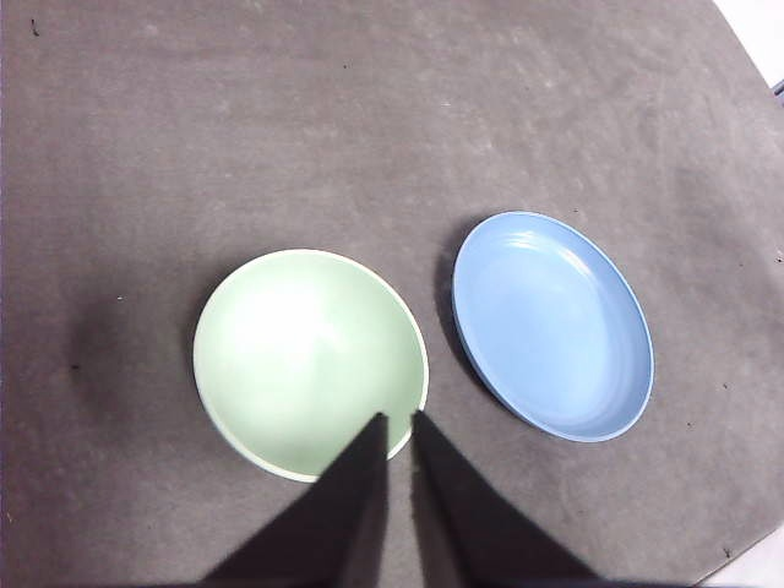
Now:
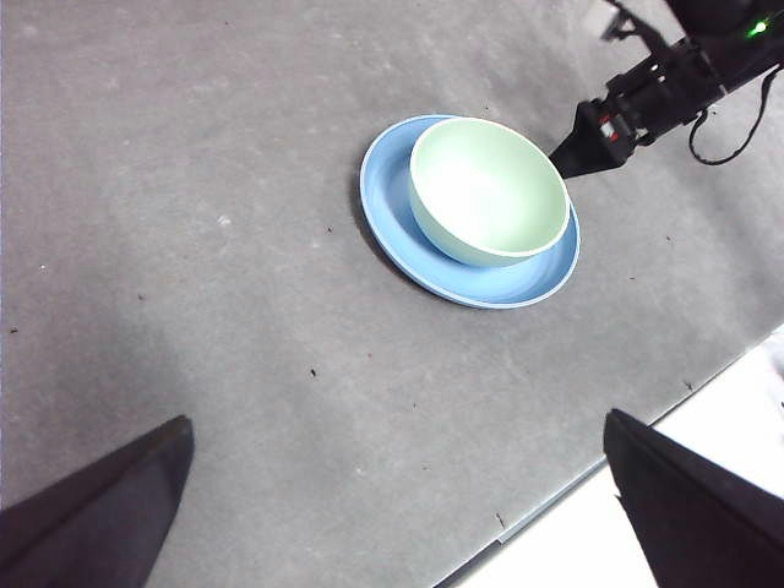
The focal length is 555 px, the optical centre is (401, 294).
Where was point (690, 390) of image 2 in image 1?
[728, 557]
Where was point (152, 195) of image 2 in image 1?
[244, 239]
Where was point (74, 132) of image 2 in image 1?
[177, 153]
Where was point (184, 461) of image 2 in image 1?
on the gripper
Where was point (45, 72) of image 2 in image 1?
[158, 79]
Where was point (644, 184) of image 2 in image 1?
[710, 323]
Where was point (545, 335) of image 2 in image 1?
[602, 472]
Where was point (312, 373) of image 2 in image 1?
hidden
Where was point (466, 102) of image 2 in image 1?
[557, 200]
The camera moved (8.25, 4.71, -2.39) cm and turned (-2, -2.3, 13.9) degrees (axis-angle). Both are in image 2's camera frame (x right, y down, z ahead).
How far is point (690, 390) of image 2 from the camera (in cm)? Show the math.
Same point in image 1: (728, 557)
Lens distortion: small
Corrected for the turn = (728, 557) rotated by (2, 2.3, -13.9) degrees = (807, 451)
Parallax in x = 807 - 690 = 117 px
Pixels from centre = 807 - 401 = 406 px
Depth = (focal length * move right - pixels from centre * move ahead) / parallax = (555 * 8.25 - 406 * (-2.39)) / 117 = (4578.75 - (-970.34)) / 117 = 5549.09 / 117 = 47.4 cm
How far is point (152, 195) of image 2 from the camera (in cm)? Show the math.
Same point in image 1: (244, 239)
Lens distortion: small
Corrected for the turn = (244, 239) rotated by (2, 2.3, -13.9) degrees = (256, 257)
Parallax in x = 256 - 152 = 104 px
Pixels from centre = 256 - 401 = -145 px
Depth = (focal length * move right - pixels from centre * move ahead) / parallax = (555 * 8.25 - (-145) * (-2.39)) / 104 = (4578.75 - 346.55) / 104 = 4232.2 / 104 = 40.7 cm
